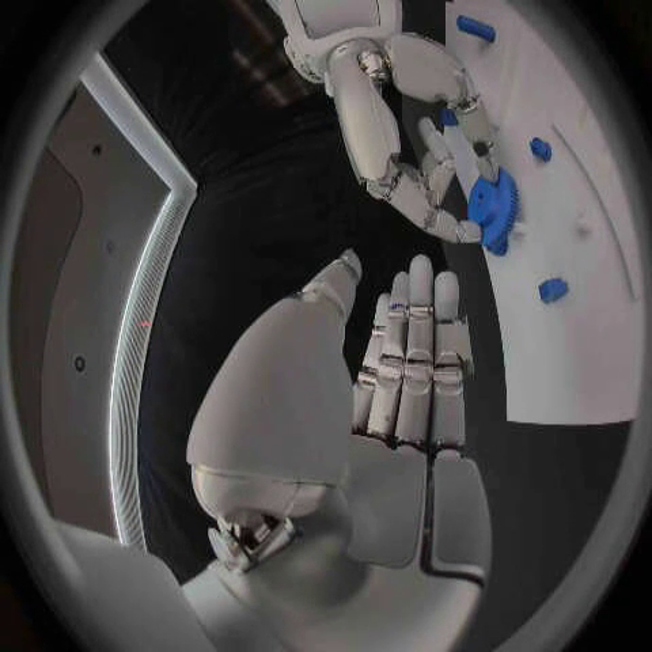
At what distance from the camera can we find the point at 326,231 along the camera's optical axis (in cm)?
80.0

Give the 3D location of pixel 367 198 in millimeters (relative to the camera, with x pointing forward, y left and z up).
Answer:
(791, -183, 491)

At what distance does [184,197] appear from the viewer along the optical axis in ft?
3.954

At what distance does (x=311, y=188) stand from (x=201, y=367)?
0.954 metres

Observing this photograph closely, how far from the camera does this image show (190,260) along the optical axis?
1.038 meters

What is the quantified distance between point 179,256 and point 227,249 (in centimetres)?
58.2

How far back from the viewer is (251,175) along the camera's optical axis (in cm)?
111.6

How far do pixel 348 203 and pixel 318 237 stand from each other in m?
0.208

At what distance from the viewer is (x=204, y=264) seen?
97.7 cm

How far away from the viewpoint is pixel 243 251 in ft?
2.963

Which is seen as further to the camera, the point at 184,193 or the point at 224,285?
the point at 184,193

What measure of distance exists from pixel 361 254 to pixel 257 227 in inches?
24.11

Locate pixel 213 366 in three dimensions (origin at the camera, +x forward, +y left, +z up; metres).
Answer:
(0.763, 0.543, -0.148)

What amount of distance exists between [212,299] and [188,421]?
0.530m

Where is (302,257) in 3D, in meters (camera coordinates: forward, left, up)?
(0.795, 0.120, 0.249)

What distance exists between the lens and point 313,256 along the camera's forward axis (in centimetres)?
78.1

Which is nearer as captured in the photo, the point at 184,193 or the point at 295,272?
the point at 295,272

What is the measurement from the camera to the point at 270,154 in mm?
1144

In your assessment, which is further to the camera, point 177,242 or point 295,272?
point 177,242

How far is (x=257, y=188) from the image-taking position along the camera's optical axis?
104.8cm

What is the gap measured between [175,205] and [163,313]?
80.2 centimetres
